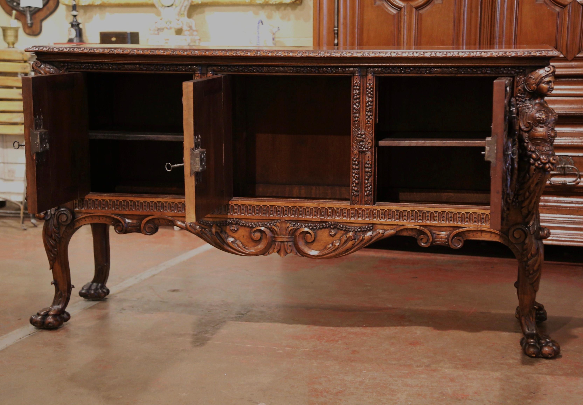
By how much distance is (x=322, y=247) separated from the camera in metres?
2.72

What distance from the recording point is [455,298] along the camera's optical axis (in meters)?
3.37

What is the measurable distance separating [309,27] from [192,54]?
95.8 inches

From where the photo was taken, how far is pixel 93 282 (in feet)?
11.1

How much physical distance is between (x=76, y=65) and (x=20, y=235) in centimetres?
237

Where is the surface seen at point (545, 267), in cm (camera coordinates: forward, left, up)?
(398, -154, -39)

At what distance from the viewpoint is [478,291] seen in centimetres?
349

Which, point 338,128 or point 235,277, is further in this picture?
point 235,277

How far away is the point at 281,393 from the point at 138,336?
2.73 feet

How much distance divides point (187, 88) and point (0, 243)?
283cm

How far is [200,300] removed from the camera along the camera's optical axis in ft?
11.0

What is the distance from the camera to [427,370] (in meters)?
2.51

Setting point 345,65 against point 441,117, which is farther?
point 441,117

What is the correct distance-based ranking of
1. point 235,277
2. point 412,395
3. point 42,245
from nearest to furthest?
point 412,395 → point 235,277 → point 42,245

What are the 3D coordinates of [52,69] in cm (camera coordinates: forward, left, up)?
(279, 101, 56)

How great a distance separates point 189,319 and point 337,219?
0.90 meters

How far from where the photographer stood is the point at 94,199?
9.38 ft

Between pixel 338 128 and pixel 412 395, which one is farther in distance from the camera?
pixel 338 128

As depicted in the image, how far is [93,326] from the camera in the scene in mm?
2980

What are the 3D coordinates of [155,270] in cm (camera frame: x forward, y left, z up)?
(388, 80, -40)

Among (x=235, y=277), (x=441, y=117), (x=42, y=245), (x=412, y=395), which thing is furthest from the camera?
(x=42, y=245)

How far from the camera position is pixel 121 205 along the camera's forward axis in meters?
2.83

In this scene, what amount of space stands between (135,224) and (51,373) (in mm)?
696
